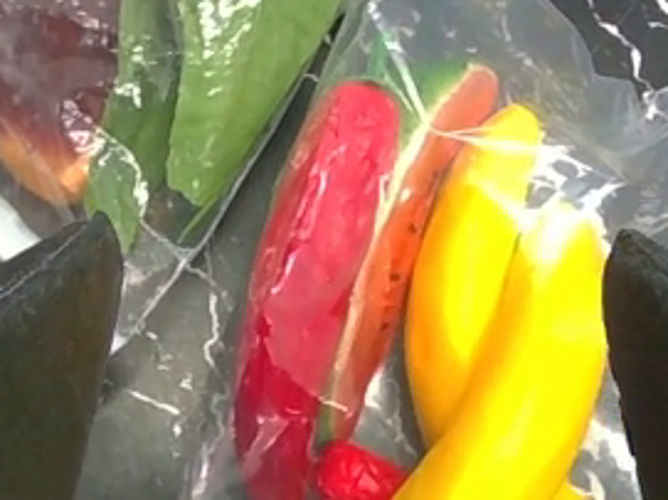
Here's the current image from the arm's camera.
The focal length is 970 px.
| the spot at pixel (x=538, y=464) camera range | 276 mm |
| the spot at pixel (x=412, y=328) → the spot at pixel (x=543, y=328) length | 62 mm |
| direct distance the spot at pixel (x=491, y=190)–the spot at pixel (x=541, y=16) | 64 mm |
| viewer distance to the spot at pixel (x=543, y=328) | 277 mm |
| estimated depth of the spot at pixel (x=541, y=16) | 333 mm |
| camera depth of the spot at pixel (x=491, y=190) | 337 mm |
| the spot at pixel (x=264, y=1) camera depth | 303 mm |
